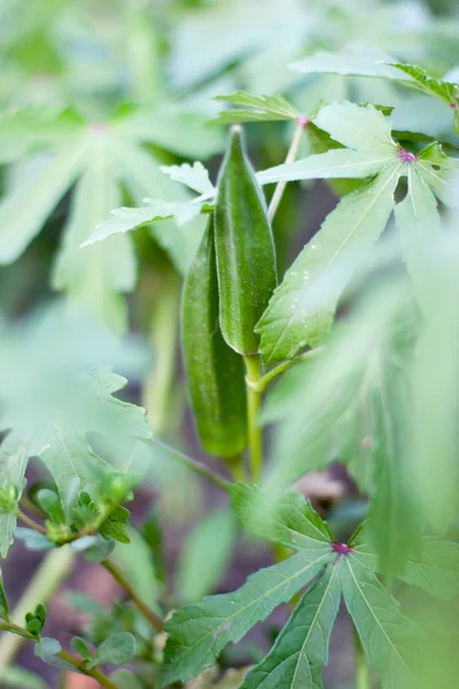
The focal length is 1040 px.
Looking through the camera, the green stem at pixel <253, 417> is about 50.1cm away.
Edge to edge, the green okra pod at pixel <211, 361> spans 2.6cm.
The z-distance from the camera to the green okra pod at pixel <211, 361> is 50.4cm.
